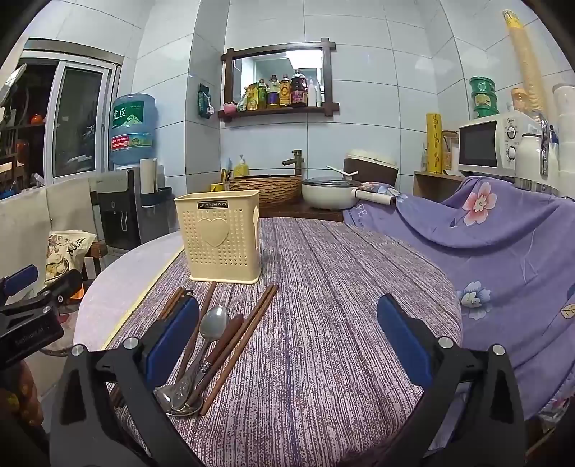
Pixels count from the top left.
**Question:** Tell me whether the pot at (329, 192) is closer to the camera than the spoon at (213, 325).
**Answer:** No

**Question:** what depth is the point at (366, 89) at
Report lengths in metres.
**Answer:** 1.110 m

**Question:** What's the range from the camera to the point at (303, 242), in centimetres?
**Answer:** 57.4 cm

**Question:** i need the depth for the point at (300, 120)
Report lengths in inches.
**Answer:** 49.1 in

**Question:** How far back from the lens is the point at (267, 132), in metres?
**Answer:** 1.305 m

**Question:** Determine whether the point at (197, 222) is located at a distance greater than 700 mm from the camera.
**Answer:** No

